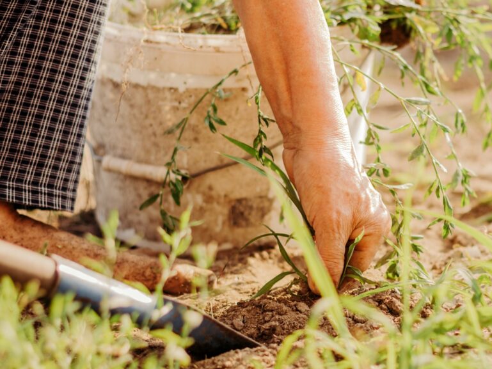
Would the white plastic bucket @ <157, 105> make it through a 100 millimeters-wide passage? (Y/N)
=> N
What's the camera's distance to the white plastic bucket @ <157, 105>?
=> roughly 0.963 meters
